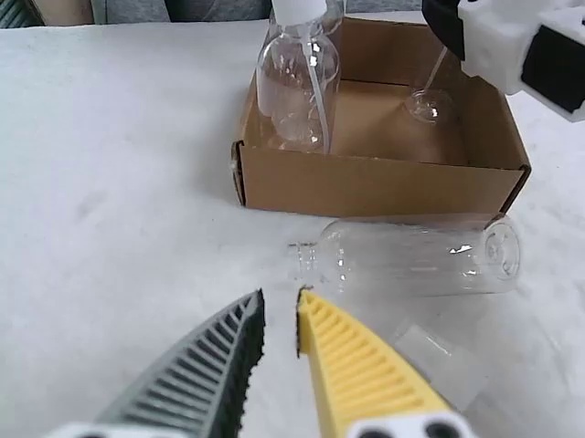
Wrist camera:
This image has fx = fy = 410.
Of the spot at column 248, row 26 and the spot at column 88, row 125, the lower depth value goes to the spot at column 88, row 125.
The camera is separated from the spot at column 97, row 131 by 0.285 meters.
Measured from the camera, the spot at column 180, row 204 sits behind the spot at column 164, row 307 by 0.041 meters.
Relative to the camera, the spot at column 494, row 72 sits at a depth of 0.188 meters.
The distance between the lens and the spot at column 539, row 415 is 0.174 meters.
